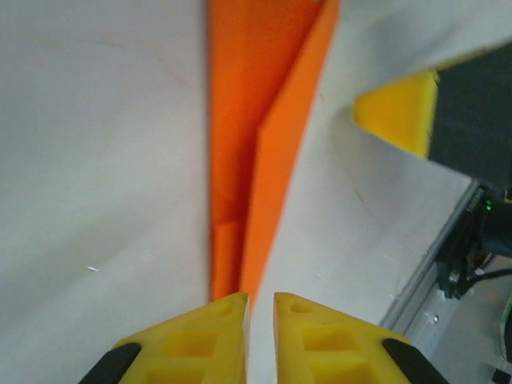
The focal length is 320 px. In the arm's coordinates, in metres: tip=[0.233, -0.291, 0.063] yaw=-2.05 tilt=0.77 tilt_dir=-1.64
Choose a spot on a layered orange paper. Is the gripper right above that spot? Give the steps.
Layered orange paper: at (269, 44)
Spot straight below the gripper: (184, 263)
Error right in the image: about 0.043 m
Error up in the image: about 0.090 m
Image right, in the arm's axes = (cos(yaw), sin(yaw)) = (cos(-2.05), sin(-2.05)) = (-0.461, -0.887)
Image up, in the arm's axes = (-sin(yaw), cos(yaw)) = (0.887, -0.461)
Move = error right * image right + error up * image up = 0.043 * (-0.461, -0.887) + 0.090 * (0.887, -0.461) = (0.060, -0.080) m
New position = tip + move = (0.233, -0.291) + (0.060, -0.080) = (0.293, -0.371) m
Distance to move = sqrt(0.060^2 + (-0.080)^2) = 0.100 m
Lined up (within 0.02 m)? 0.100 >= 0.02, so no
